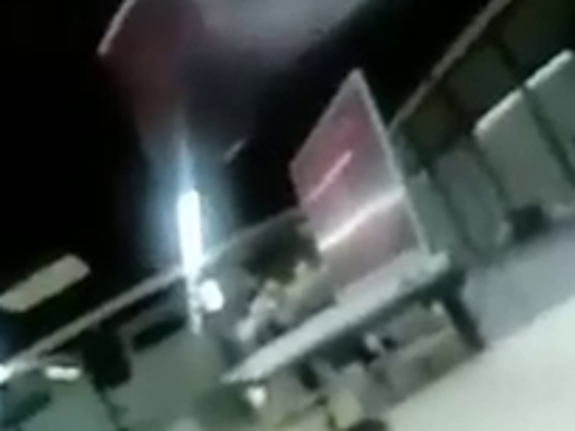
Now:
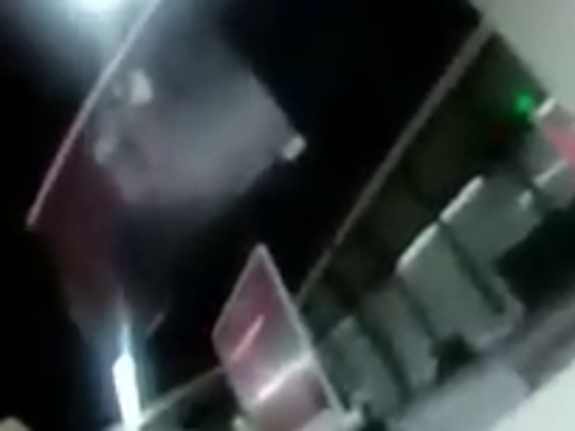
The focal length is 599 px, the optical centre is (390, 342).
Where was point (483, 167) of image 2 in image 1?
[574, 40]
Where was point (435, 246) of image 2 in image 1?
[517, 113]
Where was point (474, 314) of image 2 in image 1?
[553, 184]
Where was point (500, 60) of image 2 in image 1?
out of view
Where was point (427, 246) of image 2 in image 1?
[508, 112]
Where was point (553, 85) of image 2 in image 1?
out of view
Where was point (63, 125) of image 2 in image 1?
out of view
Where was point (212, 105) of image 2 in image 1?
out of view
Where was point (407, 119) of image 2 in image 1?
out of view
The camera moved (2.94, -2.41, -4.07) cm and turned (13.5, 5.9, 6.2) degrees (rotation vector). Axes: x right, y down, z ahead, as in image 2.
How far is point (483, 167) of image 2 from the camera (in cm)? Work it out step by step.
In image 1: (574, 40)
Lens distortion: too large to triangulate
Depth: about 421.2 cm
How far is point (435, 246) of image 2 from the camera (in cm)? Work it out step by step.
In image 1: (517, 113)
Lens distortion: too large to triangulate
Depth: about 475.3 cm
